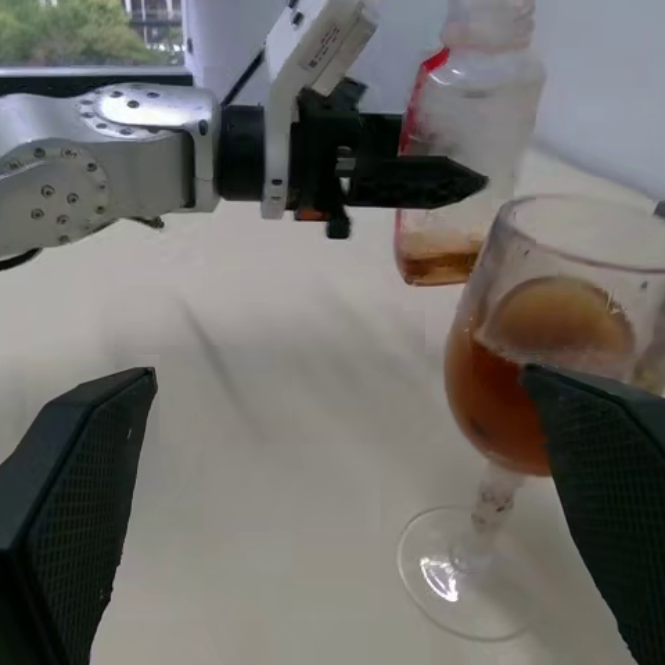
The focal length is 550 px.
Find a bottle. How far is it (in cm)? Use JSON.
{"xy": [484, 90], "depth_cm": 24.8}
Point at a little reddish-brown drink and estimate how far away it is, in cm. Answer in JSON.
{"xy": [496, 340], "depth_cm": 18.1}
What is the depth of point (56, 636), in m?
0.062
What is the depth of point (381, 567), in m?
0.261
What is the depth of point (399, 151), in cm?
28.7
